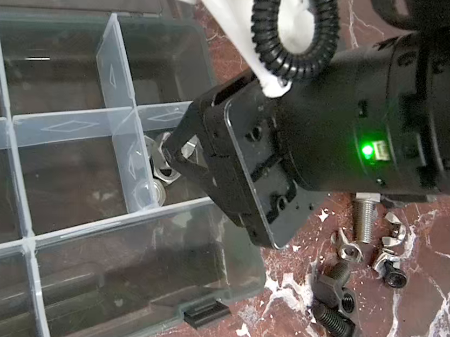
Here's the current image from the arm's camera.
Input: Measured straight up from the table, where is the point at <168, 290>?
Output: 0 millimetres
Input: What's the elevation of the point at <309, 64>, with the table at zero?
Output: 174 millimetres
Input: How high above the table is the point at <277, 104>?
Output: 154 millimetres
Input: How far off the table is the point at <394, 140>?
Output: 193 millimetres
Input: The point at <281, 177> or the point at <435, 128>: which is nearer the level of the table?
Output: The point at <281, 177>
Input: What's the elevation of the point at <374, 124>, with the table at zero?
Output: 189 millimetres
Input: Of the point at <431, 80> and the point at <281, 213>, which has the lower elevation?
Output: The point at <281, 213>
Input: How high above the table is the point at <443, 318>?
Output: 0 millimetres
